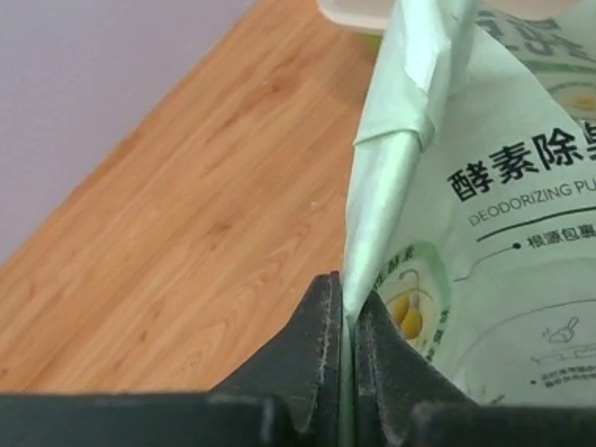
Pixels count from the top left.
Operator: Is it more than 600 mm from the camera to point 169,75? Answer yes or no.
Robot: Yes.
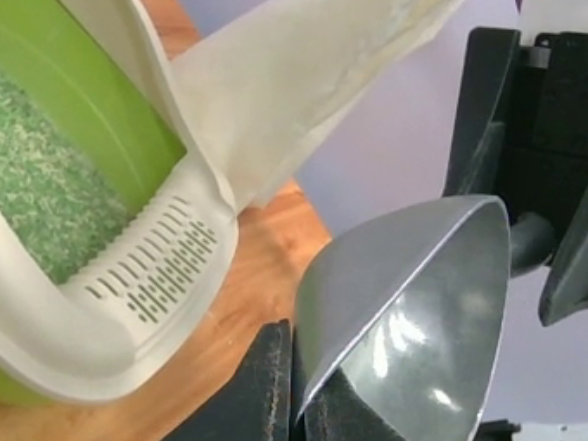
Operator: Is it more than 620 mm from the camera to point 585,358? Answer yes or no.
Robot: Yes.
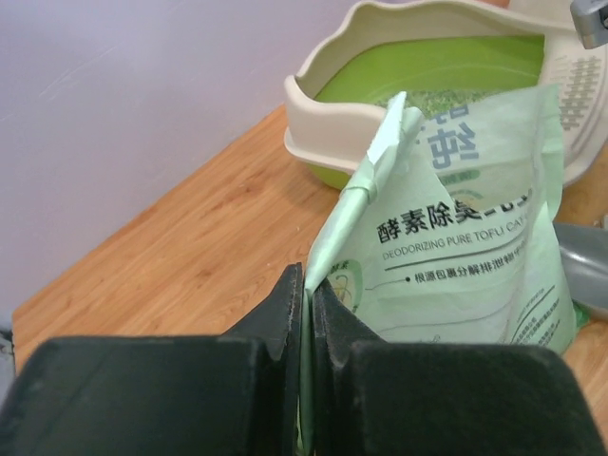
Operator: Is it more than 1000 mm from the camera to point 258,241? Answer yes or no.
Robot: No.
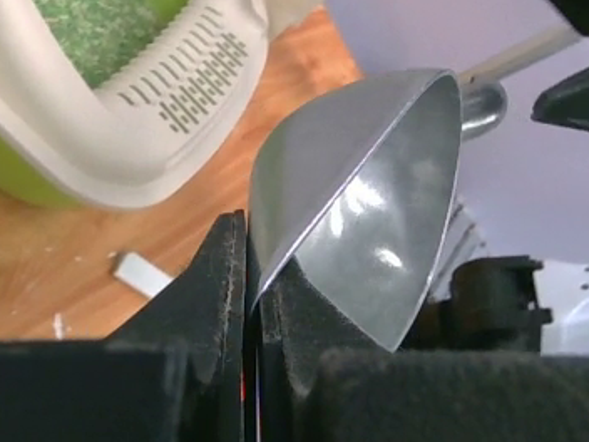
Operator: Is it more than 400 mm from the camera to point 579,74? Answer yes or no.
Robot: No.
